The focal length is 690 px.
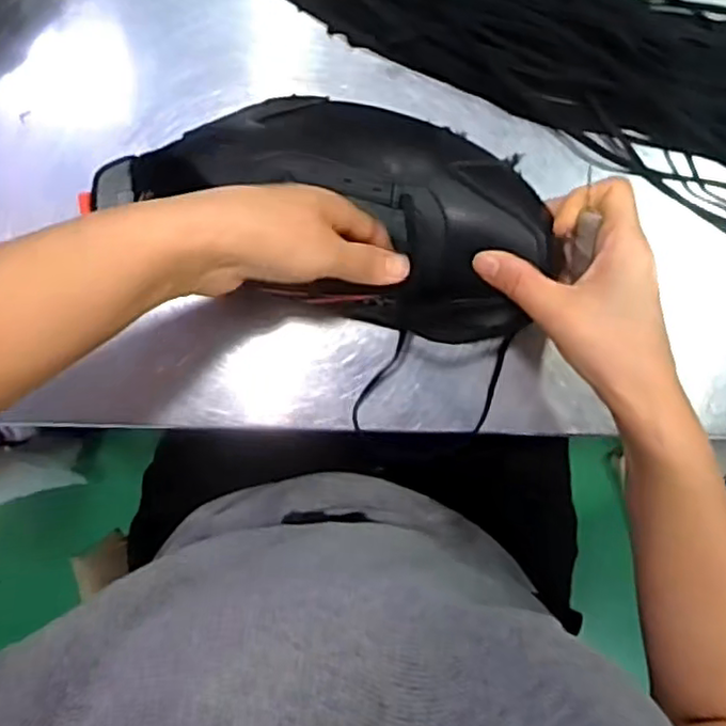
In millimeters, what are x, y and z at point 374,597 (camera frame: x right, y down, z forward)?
(5, 109, 323)

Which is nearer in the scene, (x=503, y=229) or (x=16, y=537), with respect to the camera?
(x=503, y=229)

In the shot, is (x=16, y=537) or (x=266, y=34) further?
(x=16, y=537)

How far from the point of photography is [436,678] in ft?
0.926

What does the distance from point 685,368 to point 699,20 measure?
1.325ft

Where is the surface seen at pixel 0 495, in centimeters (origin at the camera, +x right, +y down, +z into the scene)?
(-45.5, 16.7, 87.0)

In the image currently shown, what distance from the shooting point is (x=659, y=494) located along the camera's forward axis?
1.215 feet

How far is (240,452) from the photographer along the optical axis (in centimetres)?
56.8

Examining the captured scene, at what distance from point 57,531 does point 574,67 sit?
3.998 ft

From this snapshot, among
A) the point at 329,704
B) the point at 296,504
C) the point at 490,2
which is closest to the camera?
the point at 329,704

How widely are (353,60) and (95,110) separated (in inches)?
6.83

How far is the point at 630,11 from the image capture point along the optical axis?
45.3cm

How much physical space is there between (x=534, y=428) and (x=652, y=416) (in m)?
0.133

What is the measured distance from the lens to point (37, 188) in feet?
1.486

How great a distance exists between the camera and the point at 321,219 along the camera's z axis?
34.1 centimetres

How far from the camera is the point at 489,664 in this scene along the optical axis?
291mm

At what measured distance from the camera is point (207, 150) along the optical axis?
35.5 centimetres

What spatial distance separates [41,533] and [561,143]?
1.189 meters

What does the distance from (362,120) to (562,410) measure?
0.758ft

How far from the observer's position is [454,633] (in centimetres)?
30.8

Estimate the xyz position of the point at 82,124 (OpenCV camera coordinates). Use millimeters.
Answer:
(-184, -157, 455)

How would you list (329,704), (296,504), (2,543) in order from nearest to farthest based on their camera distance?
(329,704), (296,504), (2,543)
